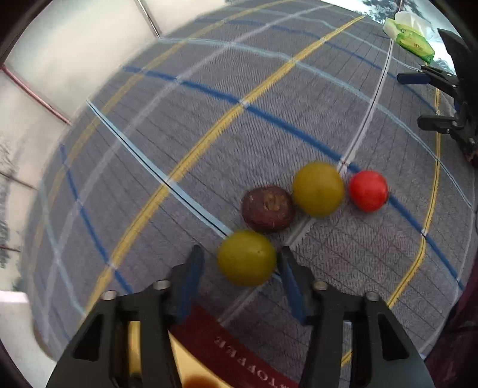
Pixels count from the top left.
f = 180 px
<question>If the robot finishes with the red fruit at pixel (x=368, y=191) and moves on to the dark brown fruit at pixel (x=268, y=209), is its sideways motion in the image to the right or left? Return JSON.</question>
<answer>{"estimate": "left"}</answer>
<question>To close the gap between the red fruit at pixel (x=368, y=191) and the dark brown fruit at pixel (x=268, y=209) by moving only the dark brown fruit at pixel (x=268, y=209), which way should the arm slide it in the image, right or left? Return JSON.</question>
<answer>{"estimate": "right"}</answer>
